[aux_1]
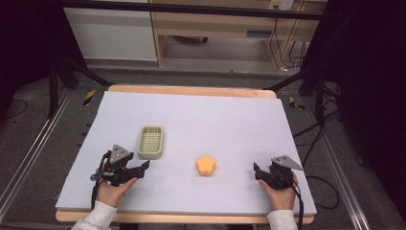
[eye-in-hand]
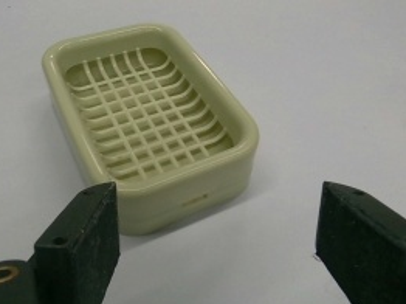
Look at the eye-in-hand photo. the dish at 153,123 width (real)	0.085 m
